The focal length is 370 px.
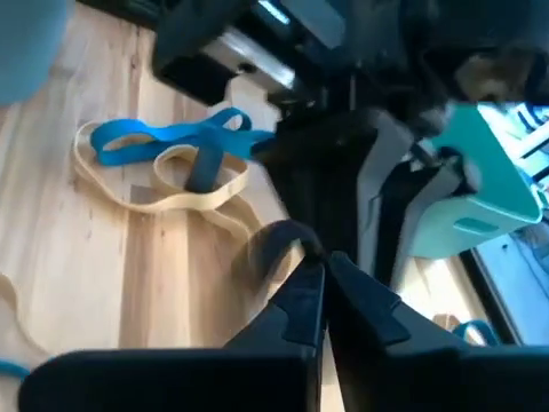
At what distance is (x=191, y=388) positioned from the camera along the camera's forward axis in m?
0.04

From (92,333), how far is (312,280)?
0.617 feet

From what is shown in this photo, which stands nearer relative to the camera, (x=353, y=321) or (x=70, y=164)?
(x=353, y=321)

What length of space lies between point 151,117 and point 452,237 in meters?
0.31

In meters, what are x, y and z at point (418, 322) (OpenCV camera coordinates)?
(0.026, 0.021, 0.064)

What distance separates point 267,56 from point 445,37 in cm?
6.8

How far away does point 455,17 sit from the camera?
0.13 m

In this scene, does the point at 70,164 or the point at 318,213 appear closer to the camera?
the point at 318,213

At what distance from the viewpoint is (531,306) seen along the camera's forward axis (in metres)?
2.24

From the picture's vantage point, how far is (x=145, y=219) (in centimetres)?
28.1

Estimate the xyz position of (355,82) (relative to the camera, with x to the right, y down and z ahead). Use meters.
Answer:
(0.029, -0.044, 0.133)

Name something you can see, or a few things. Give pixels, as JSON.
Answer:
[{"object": "dark strip", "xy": [276, 243]}]

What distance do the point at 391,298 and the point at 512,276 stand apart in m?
2.78

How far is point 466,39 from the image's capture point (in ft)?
0.42

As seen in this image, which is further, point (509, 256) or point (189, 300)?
point (509, 256)

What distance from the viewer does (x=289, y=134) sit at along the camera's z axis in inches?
5.63

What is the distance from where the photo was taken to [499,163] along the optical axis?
0.44 metres

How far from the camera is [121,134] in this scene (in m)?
0.28
